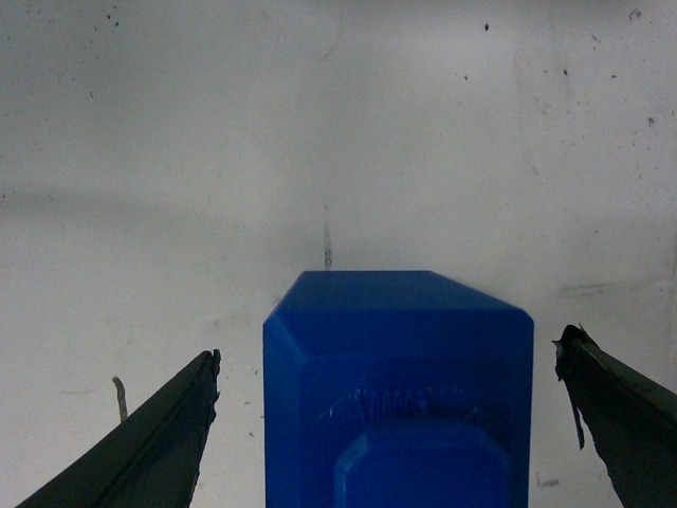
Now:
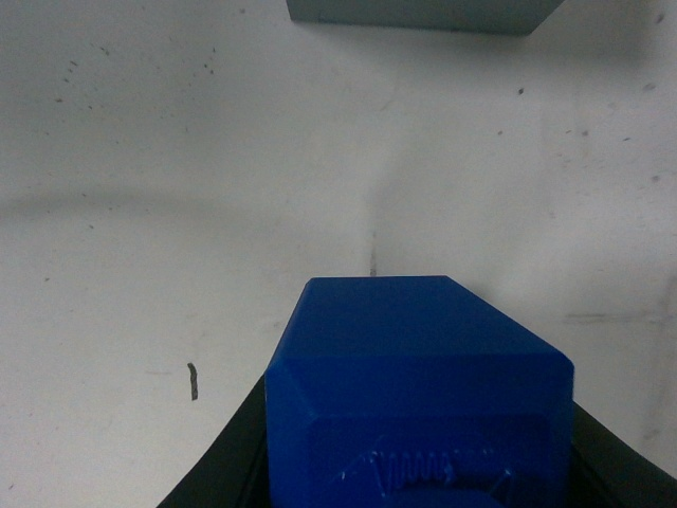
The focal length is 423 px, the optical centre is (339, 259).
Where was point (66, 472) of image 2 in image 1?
out of view
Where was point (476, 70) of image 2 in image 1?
[432, 5]
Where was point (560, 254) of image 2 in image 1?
[547, 216]
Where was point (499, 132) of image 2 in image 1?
[465, 77]
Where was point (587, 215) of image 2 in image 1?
[575, 168]
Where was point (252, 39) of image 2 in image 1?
out of view
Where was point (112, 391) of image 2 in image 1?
[21, 419]
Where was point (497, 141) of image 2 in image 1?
[463, 87]
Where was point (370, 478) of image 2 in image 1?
on the gripper
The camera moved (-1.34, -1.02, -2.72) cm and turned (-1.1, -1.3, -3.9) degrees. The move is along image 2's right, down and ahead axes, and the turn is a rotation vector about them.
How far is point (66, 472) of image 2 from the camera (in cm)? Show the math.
Same point in image 1: out of view, so can't triangulate
Depth: about 17.1 cm
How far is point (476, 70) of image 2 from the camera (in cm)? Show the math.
Same point in image 1: (432, 5)
Lens distortion: small
Without the rotation = (432, 5) rotated by (1.1, 1.3, 3.9) degrees = (461, 0)
Disparity in y = 0 - 70 = -70 px
Pixels from centre = 0 - 259 = -259 px
Depth = (focal length * move down - pixels from centre * move ahead) / disparity = (423 * (-1.02) - (-259) * (-2.72)) / (-70) = (-431.46 - 704.48) / (-70) = -1135.94 / (-70) = 16.2 cm
